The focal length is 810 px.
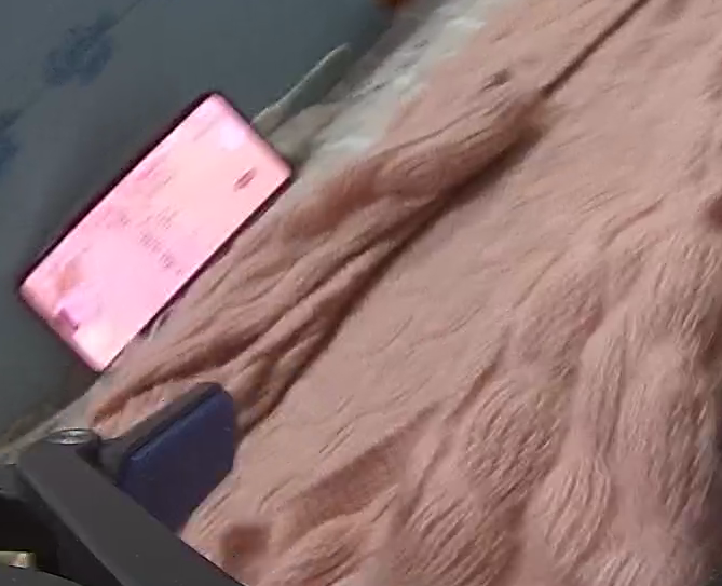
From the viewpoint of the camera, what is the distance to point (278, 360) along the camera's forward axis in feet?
0.870

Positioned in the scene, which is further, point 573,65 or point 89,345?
point 89,345

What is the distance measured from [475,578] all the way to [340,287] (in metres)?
0.139

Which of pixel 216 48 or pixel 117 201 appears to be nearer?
pixel 117 201

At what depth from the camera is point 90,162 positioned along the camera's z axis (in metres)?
0.452

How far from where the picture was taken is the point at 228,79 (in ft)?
1.658

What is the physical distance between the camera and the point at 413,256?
260mm

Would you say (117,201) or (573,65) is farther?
(117,201)

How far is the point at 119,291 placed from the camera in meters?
0.432

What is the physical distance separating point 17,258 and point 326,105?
0.219 m

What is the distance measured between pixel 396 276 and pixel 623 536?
15.4 cm

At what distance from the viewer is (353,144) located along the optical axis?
1.387ft

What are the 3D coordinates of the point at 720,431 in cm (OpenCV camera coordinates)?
(5.3, 2.2, 11.1)

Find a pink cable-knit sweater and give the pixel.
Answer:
(692, 100)

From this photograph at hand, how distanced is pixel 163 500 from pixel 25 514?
0.093 feet

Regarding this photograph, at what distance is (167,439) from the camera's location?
119 mm

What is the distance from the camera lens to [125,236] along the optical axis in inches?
17.13

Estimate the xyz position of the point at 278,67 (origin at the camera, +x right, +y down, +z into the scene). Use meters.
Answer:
(-0.058, -0.150, 0.528)
